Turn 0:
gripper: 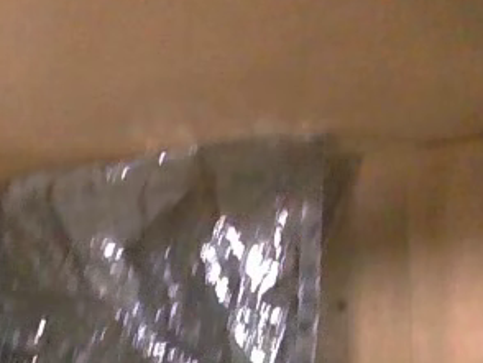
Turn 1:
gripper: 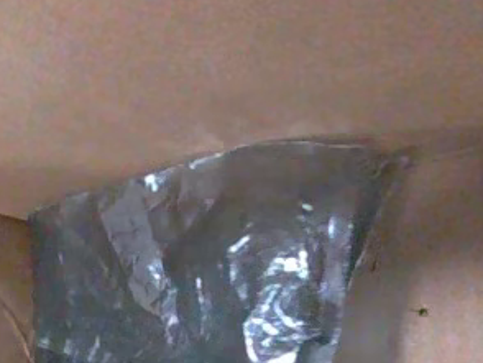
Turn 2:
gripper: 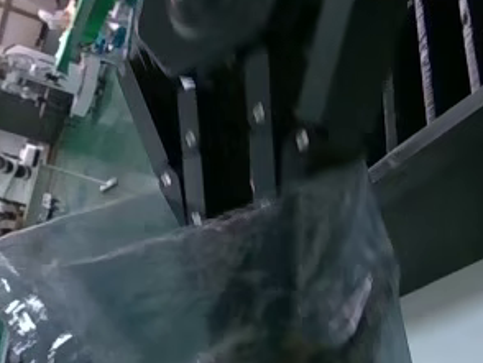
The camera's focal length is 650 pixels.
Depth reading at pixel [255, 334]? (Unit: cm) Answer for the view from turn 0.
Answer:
About 19.3cm from the camera.
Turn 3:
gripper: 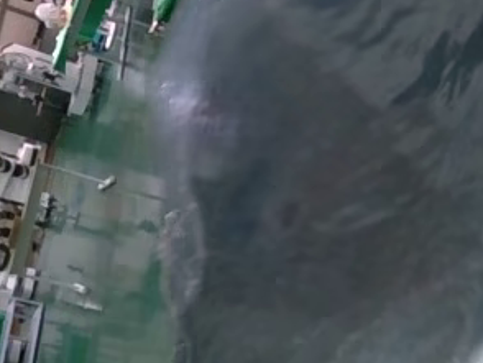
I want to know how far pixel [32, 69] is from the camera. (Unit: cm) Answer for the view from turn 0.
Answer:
About 15.7cm from the camera.
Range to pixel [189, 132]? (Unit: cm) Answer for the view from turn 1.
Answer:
Somewhere near 18.6cm.
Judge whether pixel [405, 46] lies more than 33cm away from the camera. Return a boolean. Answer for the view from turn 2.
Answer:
True
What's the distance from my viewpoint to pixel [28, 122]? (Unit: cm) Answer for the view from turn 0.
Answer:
About 18.6cm from the camera.
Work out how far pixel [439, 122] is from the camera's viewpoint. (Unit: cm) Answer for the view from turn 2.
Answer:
Its depth is about 42.3cm.
